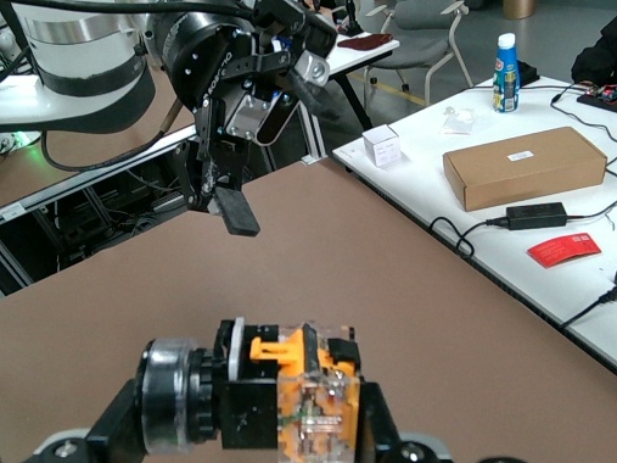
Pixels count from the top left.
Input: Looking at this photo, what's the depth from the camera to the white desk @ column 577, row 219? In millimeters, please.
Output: 958
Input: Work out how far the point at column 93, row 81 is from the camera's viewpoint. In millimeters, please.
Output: 392
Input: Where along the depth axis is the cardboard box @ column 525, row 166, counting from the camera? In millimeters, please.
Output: 1027
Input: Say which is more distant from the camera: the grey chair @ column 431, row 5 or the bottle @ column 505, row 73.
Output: grey chair
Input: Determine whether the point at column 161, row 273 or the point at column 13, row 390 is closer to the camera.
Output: point at column 13, row 390
